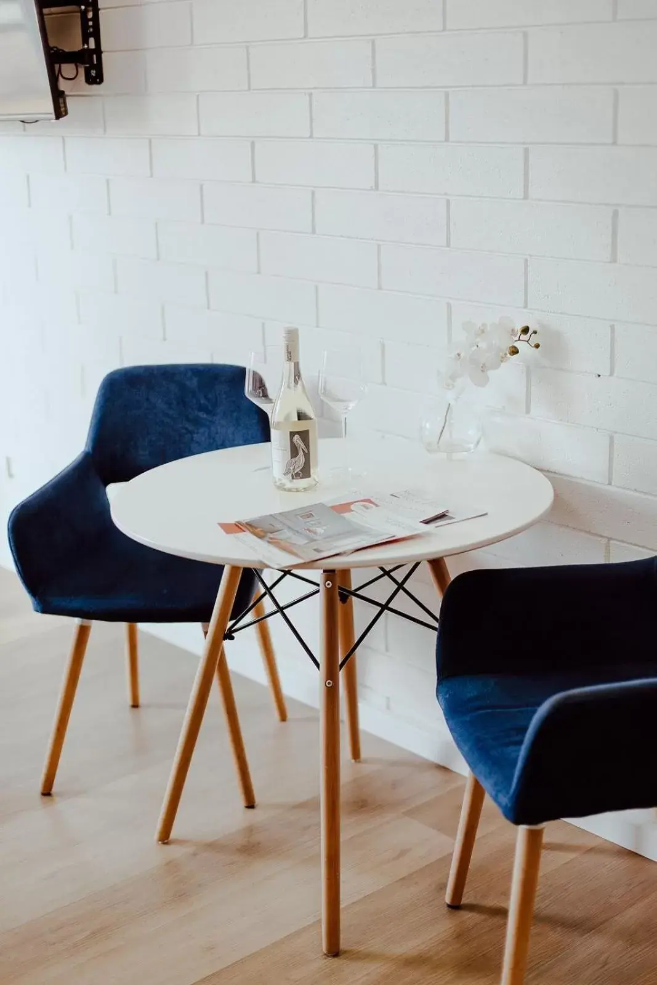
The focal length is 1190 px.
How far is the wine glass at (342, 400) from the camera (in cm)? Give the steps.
Edge pixels: (341, 346), (341, 480)
Actual span ≈ 24.8 cm
Span in pixels = 480 - 346 = 134 px
Distance = focal length × actual span / span in pixels = 1190 × 24.8 / 134 = 220.2 cm
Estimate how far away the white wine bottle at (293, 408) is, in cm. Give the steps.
Edge pixels: (294, 327), (293, 491)
Actual span ≈ 29.4 cm
Span in pixels = √((294 - 293)² + (491 - 327)²) = 164 px
Distance = focal length × actual span / span in pixels = 1190 × 29.4 / 164 = 213.3 cm
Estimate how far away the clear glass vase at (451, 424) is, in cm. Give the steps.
Edge pixels: (419, 428), (482, 428)
Actual span ≈ 12.3 cm
Span in pixels = 482 - 419 = 63 px
Distance = focal length × actual span / span in pixels = 1190 × 12.3 / 63 = 232.3 cm
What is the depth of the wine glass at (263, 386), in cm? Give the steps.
Edge pixels: (252, 351), (270, 422)
Actual span ≈ 14.0 cm
Span in pixels = √((270 - 252)² + (422 - 351)²) = 73 px
Distance = focal length × actual span / span in pixels = 1190 × 14.0 / 73 = 228.2 cm
